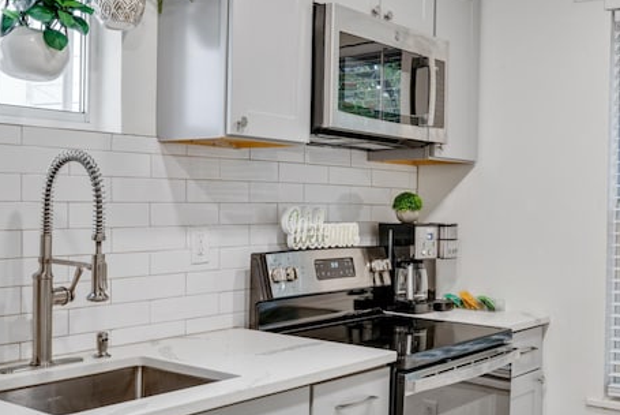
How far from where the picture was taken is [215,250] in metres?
2.63

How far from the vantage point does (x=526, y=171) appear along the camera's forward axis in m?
3.31

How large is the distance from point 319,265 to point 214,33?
0.97m

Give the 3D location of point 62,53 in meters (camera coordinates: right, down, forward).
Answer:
(-0.65, -0.40, 2.06)

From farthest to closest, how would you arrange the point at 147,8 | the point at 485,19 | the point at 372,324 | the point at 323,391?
1. the point at 485,19
2. the point at 372,324
3. the point at 147,8
4. the point at 323,391

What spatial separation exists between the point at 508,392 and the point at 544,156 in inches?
39.4

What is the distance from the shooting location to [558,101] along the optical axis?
324cm

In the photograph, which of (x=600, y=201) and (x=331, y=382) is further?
(x=600, y=201)

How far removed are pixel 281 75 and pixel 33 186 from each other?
816 millimetres

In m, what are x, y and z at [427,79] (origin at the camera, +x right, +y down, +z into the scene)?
(0.45, -0.49, 3.01)

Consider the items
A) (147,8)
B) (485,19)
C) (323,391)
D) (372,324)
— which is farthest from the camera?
(485,19)

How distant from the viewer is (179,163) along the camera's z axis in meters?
2.50

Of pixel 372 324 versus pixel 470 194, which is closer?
pixel 372 324

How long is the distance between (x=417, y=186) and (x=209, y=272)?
4.48ft

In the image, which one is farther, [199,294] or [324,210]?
[324,210]

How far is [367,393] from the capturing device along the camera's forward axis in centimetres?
222

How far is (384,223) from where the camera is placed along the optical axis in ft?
11.1

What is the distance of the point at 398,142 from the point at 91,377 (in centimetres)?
151

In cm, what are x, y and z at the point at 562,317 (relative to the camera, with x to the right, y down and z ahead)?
(103, 45, 319)

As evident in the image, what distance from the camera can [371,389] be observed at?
7.33 feet

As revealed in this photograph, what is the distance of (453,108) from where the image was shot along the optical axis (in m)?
3.27

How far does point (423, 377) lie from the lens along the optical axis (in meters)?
2.36

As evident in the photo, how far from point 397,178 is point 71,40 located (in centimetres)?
162
